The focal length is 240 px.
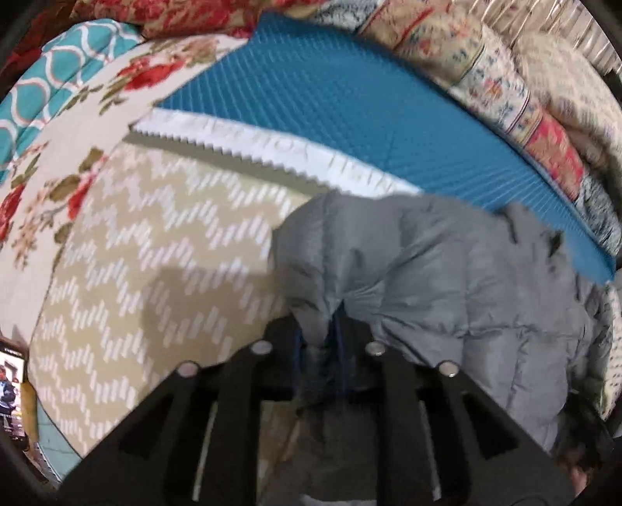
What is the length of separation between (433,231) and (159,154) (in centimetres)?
21.7

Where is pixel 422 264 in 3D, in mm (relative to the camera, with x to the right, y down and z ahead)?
(62, 11, 128)

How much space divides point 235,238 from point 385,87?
281 millimetres

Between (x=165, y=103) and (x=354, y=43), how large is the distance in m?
0.302

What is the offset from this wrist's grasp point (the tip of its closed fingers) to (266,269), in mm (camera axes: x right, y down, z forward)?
(-28, -22, 5)

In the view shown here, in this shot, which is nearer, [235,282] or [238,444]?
[238,444]

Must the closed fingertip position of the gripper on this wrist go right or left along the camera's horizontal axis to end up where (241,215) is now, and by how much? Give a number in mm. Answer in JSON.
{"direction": "left", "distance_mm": 47}

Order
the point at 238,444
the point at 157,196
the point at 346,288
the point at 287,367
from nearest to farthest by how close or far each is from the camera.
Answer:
the point at 238,444 → the point at 287,367 → the point at 346,288 → the point at 157,196

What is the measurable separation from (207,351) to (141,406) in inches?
2.39

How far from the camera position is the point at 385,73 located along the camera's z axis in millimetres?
279

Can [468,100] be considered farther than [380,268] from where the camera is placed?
Yes

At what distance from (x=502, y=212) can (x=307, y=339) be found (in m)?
0.238

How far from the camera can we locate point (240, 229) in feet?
0.471

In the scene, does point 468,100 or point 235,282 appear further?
point 468,100

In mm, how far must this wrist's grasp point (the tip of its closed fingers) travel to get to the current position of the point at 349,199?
66

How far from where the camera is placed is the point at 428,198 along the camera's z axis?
167mm

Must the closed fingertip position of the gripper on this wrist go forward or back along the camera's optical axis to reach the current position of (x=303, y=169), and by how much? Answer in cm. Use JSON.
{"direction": "forward", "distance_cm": 4.6}

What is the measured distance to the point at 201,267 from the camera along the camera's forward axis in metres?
0.126

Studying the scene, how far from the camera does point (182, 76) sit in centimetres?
21.9

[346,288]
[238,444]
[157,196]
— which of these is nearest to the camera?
[238,444]

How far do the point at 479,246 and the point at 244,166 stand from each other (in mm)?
188

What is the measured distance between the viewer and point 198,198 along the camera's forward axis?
0.147 meters

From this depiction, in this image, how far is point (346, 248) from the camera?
4.70 inches

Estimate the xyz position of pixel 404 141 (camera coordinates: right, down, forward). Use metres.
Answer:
(0.095, -0.109, 0.222)

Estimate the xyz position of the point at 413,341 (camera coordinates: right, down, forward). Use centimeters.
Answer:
(5.3, 5.1, 11.3)

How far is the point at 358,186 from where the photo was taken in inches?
7.08

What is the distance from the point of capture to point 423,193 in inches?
7.70
